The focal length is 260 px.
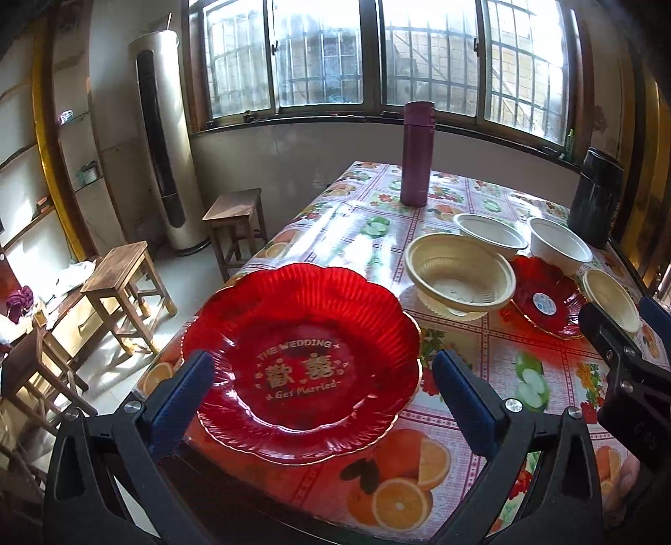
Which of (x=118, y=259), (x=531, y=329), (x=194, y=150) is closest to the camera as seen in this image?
(x=531, y=329)

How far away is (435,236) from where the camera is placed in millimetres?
304

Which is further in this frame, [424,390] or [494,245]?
[494,245]

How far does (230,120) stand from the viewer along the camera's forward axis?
148.0cm

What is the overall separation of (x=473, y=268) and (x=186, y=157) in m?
1.846

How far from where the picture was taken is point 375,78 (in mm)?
1103

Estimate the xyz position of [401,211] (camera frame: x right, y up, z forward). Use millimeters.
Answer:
(143, 115, 444)

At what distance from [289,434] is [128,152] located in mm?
2168

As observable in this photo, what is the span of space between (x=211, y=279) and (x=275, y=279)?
1.359 meters

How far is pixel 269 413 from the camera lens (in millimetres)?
195

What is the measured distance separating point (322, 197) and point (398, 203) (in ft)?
0.479

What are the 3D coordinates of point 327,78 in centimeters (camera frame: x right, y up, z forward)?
(3.3, 119.7, 124.3)

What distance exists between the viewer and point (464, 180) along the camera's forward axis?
0.552 m

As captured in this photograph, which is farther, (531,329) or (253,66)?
(253,66)

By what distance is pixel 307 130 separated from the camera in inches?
53.22

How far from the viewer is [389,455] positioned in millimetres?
168

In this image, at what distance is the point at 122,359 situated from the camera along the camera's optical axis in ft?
3.418

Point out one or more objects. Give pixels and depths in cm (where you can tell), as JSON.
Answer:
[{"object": "cream bowl", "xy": [459, 275], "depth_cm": 30.4}, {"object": "large red wedding plate", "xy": [300, 360], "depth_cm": 23.5}, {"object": "smaller red plate", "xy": [544, 299]}, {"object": "tall air conditioner", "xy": [162, 143], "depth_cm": 129.6}]
